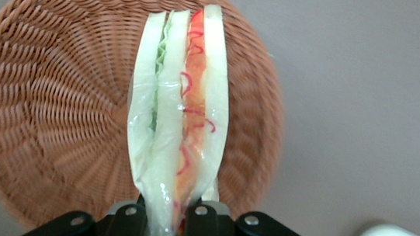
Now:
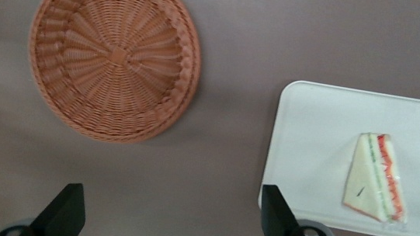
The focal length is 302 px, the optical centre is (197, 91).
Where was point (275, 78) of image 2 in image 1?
[358, 211]
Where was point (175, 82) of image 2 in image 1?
hidden
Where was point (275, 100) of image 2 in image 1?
out of view
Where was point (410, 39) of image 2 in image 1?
out of view
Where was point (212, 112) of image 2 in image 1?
hidden
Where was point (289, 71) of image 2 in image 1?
[381, 207]
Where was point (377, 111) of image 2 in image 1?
out of view
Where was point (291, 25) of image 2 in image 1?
[406, 143]
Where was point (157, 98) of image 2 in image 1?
hidden
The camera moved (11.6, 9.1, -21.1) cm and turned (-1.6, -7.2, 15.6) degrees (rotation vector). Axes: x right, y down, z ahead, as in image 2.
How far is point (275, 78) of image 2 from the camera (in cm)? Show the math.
Match in image 1: (358, 211)
Lens distortion: small
With the camera's turn undone = (358, 211) rotated by (1.6, 7.2, -15.6) degrees = (437, 155)
Disparity in x = 437 - 275 = 162 px
Pixels from centre = 437 - 197 = 240 px
Depth = (focal length * move right - pixels from centre * move ahead) / disparity = (302 * 11.6 - 240 * (-21.1)) / 162 = (3503.2 - (-5064)) / 162 = 8567.2 / 162 = 52.9 cm
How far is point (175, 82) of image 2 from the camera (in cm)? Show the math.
Match in image 1: hidden, so can't triangulate
Estimated depth ≈ 52.6 cm
